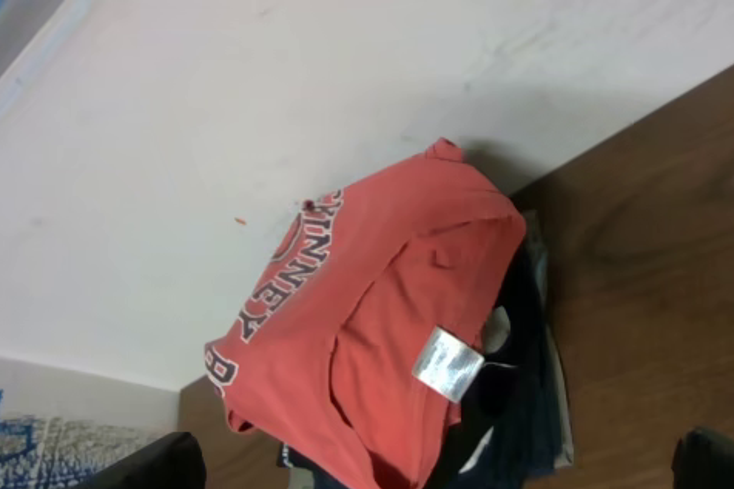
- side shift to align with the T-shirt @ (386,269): Left: 3 cm
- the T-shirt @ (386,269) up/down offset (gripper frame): Down: 7 cm
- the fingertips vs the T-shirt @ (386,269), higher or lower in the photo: Lower
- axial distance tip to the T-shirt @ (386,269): 22 cm
